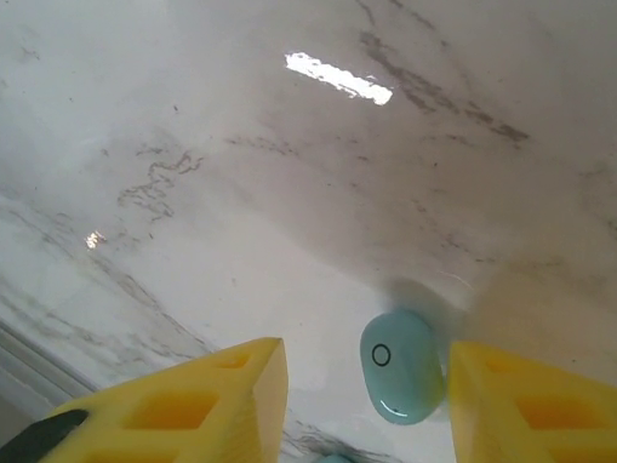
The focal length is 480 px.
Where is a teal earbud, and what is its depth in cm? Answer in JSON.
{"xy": [401, 366], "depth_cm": 9.5}
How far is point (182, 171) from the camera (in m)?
0.11
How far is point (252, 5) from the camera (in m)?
0.08
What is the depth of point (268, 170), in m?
0.10
